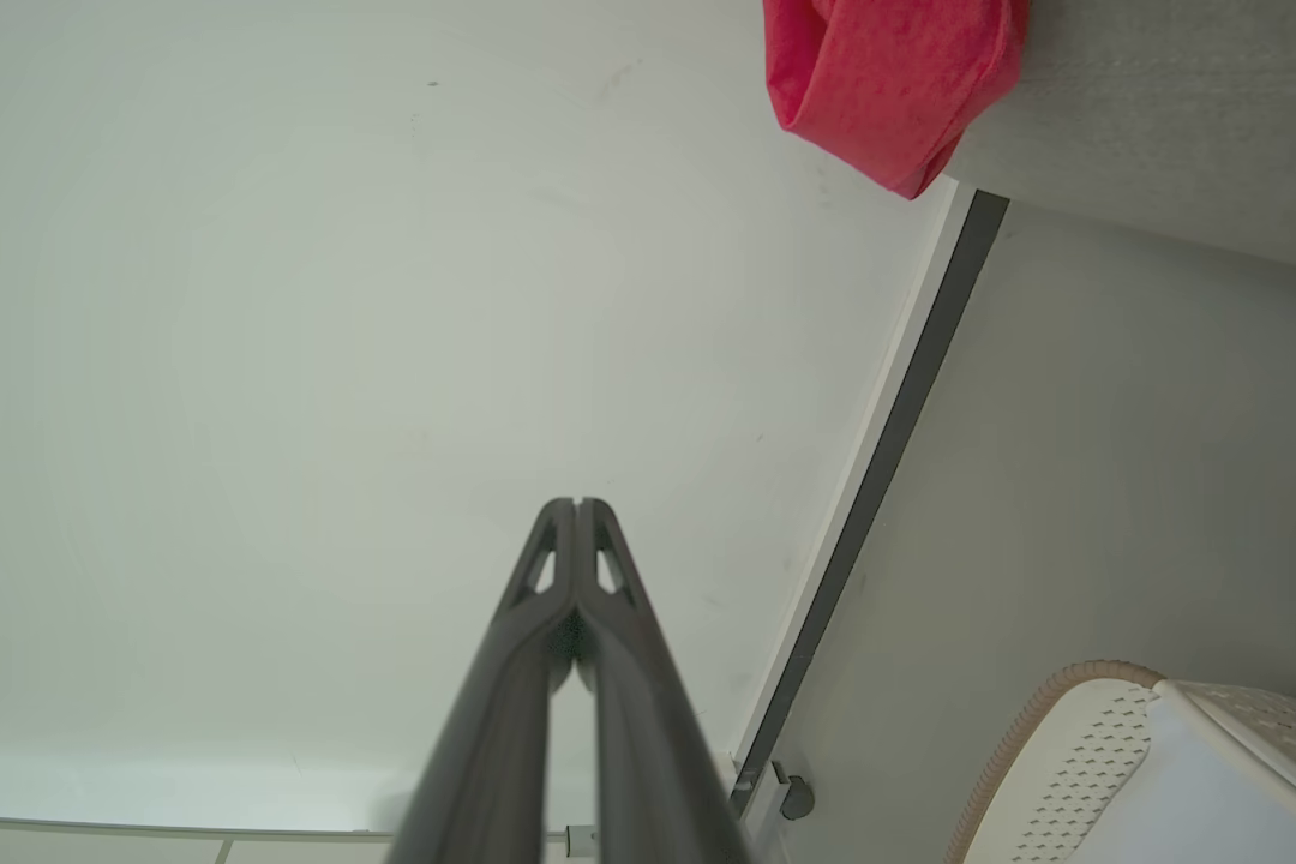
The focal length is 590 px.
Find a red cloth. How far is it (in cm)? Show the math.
Location: (887, 67)
Edges: (771, 99), (996, 99)
Apparent size = 996 - 771 = 225 px
Real size ≈ 7.4 cm
Distance from the camera = focal length * real size / apparent size = 590 * 7.4 / 225 = 19.4 cm
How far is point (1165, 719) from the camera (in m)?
0.374
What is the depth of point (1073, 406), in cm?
52.4
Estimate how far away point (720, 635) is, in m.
0.912
